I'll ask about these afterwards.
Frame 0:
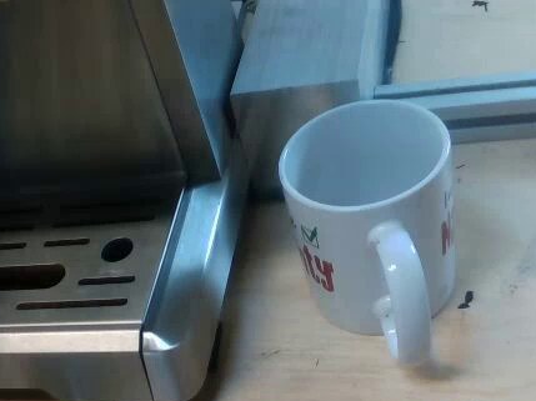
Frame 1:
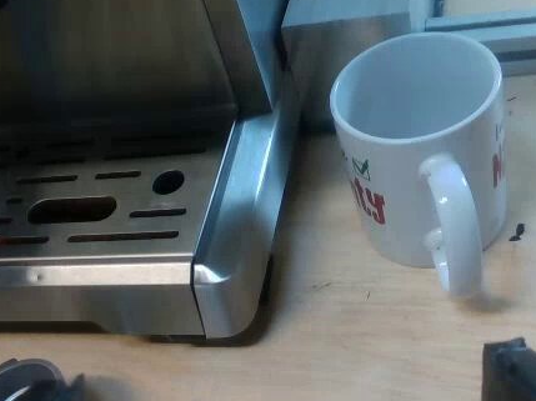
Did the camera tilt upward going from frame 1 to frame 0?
yes
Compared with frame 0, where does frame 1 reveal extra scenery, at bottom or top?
bottom
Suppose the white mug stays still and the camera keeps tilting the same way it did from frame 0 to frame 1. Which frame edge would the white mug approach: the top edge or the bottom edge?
the top edge
